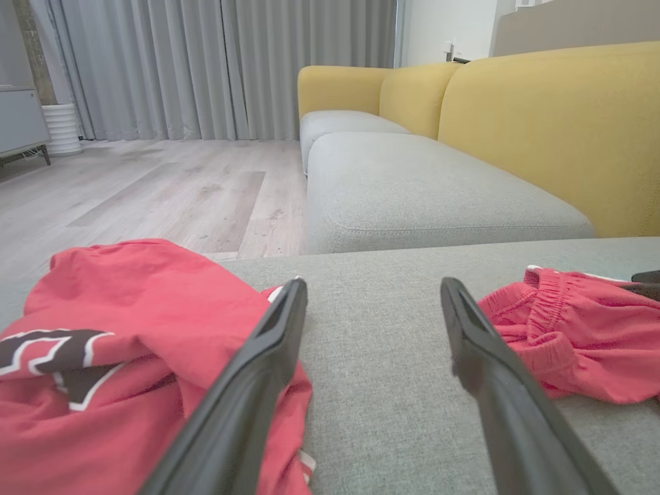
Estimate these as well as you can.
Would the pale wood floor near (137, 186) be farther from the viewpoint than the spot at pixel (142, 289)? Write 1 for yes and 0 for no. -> 1
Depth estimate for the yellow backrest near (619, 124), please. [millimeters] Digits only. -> 611
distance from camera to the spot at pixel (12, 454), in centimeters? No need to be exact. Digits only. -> 12
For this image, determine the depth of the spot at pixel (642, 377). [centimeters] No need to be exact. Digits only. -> 17
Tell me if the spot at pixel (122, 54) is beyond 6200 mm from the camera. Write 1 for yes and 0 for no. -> 0
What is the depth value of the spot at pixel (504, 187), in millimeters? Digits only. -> 695
